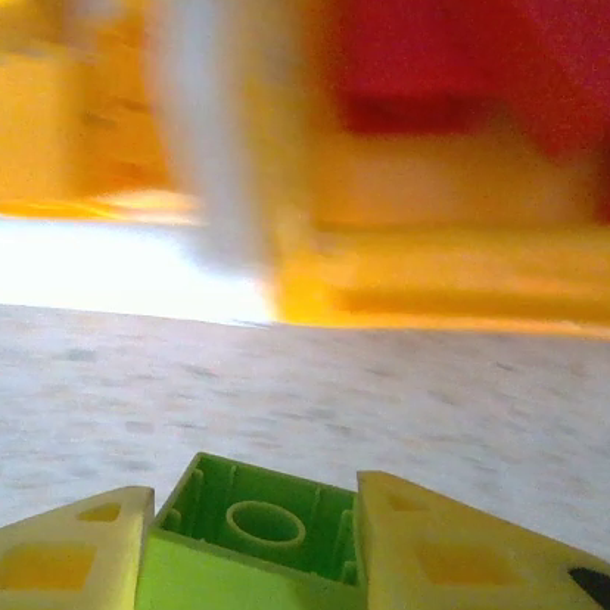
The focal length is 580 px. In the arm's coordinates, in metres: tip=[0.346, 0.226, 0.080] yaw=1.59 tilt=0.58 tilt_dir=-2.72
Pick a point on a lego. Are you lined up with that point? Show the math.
Lego: at (283, 591)
Going straight down, the gripper lands at: (257, 501)
Gap right in the picture ~ 0.007 m
Gap up in the picture ~ -0.008 m
Picture right, in the arm's axes = (cos(yaw), sin(yaw)) = (cos(1.59), sin(1.59)) = (-0.019, 1.000)
Picture up, in the arm's axes = (-sin(yaw), cos(yaw)) = (-1.000, -0.019)
Move = gap right * picture right + gap up * picture up = 0.007 * (-0.019, 1.000) + (-0.008) * (-1.000, -0.019) = (0.008, 0.007) m
New position = tip + move = (0.346, 0.226) + (0.008, 0.007) = (0.354, 0.233) m
Distance to move = sqrt(0.008**2 + 0.007**2) = 0.011 m
Lined up (within 0.02 m)? 0.011 < 0.02, so yes
